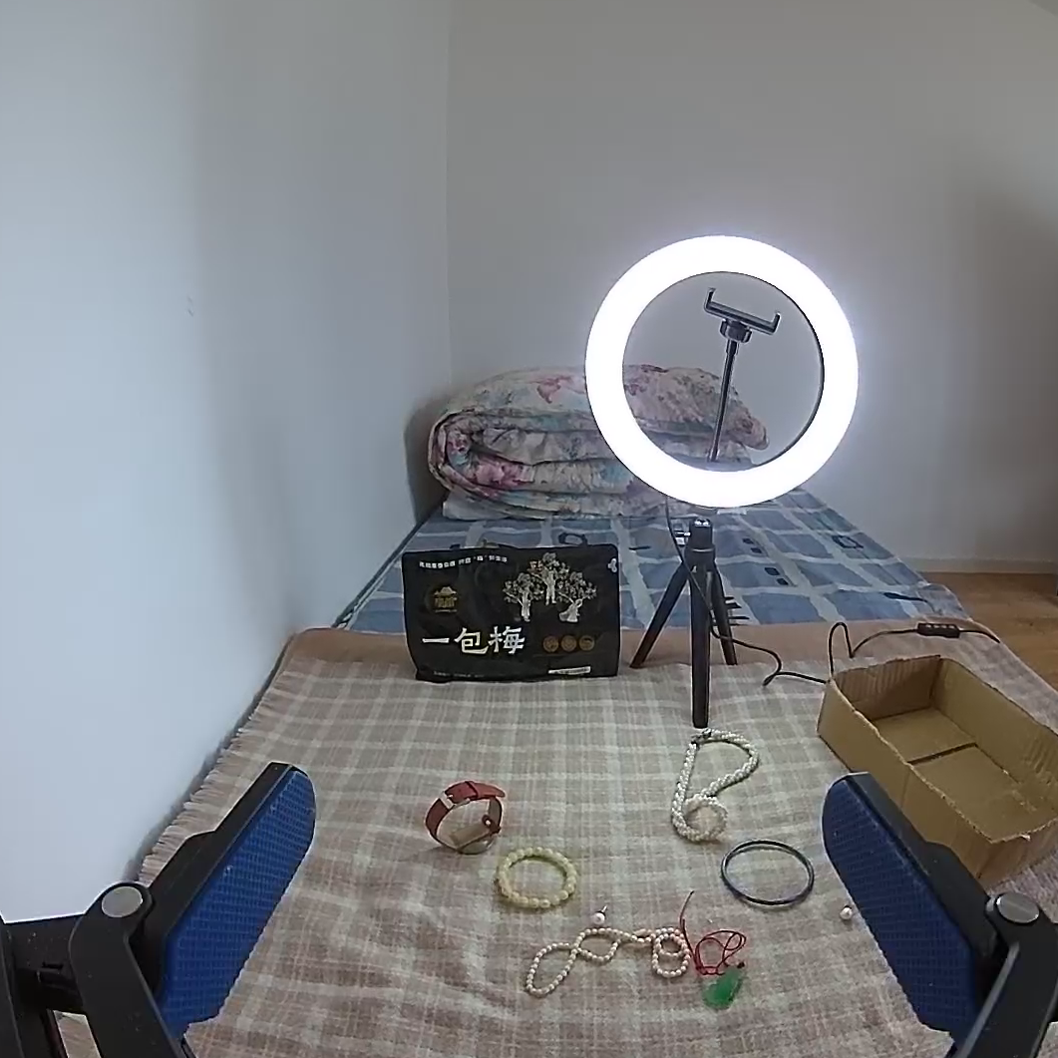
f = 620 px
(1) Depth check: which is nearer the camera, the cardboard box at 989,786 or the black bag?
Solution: The cardboard box.
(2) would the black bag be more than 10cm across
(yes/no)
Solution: Yes.
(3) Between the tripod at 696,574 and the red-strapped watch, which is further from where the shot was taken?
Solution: The tripod.
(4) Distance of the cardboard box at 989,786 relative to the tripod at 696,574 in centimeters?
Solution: 36.4cm.
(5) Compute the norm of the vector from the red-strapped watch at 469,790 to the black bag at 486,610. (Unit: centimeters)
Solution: 25.9cm.
